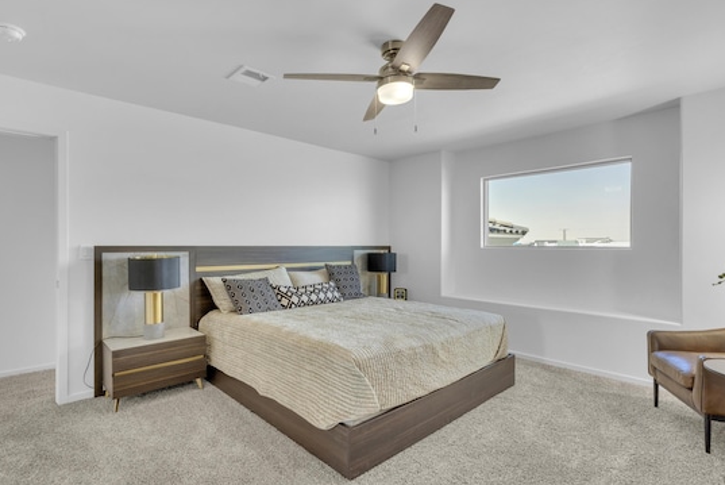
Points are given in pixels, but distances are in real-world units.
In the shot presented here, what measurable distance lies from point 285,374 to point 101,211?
2.28m

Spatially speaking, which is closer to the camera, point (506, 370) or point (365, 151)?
point (506, 370)

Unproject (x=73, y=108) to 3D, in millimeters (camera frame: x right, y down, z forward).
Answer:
(-2500, -1153, 3191)

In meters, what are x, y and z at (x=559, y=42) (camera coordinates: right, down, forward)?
(1.25, -1.27, 2.55)

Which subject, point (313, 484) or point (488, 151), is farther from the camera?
point (488, 151)

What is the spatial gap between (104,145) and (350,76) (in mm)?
2526

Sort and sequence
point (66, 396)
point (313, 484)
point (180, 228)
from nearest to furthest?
point (313, 484)
point (66, 396)
point (180, 228)

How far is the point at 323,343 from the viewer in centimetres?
253

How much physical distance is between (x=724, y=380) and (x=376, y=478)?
2146mm

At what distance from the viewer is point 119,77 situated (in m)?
2.93

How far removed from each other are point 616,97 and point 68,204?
4863 millimetres

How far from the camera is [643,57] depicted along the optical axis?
110 inches

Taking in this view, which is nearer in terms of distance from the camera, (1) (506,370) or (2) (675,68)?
(2) (675,68)

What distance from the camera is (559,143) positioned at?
464cm

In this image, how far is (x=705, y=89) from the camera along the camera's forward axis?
3.44 meters

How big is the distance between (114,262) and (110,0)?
2.21 m

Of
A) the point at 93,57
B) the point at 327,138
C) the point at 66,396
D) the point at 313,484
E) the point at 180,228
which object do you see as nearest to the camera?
the point at 313,484

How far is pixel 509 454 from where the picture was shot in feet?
8.22

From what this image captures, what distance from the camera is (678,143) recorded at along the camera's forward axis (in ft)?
12.7

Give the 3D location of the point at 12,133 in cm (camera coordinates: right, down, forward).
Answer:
(-284, -89, 296)

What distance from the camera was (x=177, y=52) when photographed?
2558mm

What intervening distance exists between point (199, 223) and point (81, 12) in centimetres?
219

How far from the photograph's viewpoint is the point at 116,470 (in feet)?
7.13
